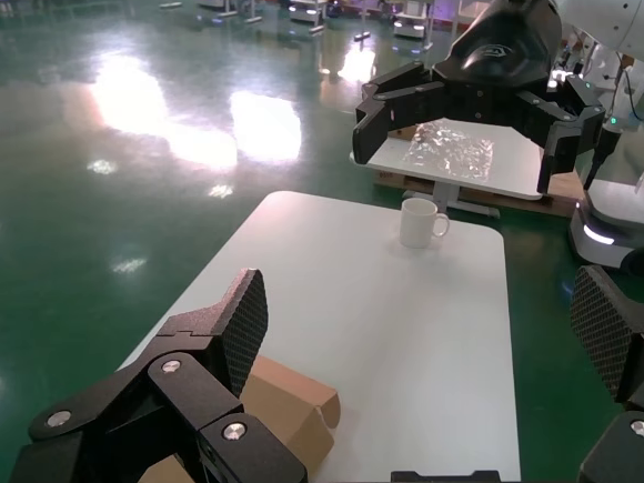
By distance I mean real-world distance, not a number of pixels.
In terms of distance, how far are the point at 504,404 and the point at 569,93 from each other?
0.525m

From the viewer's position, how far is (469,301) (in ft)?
2.876

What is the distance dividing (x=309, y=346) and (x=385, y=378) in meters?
0.136

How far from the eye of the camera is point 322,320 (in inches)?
32.74

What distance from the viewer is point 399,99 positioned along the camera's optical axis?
29.2 centimetres

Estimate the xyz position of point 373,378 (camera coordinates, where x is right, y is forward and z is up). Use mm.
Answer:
(79, 722, -207)

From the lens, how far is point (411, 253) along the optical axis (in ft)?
3.312

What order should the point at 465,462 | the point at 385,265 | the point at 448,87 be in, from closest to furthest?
the point at 448,87 → the point at 465,462 → the point at 385,265

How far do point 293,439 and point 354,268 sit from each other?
1.453ft

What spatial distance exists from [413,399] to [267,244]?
47.9cm

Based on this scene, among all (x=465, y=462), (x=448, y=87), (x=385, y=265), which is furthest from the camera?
(x=385, y=265)

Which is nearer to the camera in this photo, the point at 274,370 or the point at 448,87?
the point at 448,87

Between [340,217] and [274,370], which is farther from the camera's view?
[340,217]

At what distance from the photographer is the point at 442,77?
0.303 meters

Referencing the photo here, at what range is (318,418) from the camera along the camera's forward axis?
1.976ft

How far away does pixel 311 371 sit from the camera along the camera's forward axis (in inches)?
28.95

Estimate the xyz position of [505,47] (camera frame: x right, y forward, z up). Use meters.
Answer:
(0.116, 0.296, 0.123)

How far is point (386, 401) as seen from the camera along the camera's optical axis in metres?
0.686

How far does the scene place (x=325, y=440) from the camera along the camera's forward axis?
610 mm

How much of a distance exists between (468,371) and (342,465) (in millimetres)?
252

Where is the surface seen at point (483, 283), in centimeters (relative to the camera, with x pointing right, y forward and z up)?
(31.9, 92.0, -8.3)

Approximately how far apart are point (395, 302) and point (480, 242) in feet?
0.970

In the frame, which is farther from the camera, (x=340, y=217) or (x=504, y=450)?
(x=340, y=217)
